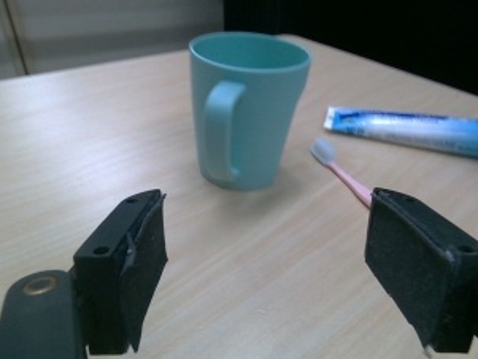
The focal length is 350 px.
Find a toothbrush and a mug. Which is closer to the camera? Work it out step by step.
Toothbrush: pixel (323, 151), depth: about 32.6 cm
Mug: pixel (262, 54), depth: about 28.1 cm
Depths: 28.1 < 32.6
Closer: mug
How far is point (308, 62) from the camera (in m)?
0.23
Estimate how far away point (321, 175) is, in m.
0.30
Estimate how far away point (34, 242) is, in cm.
22.1
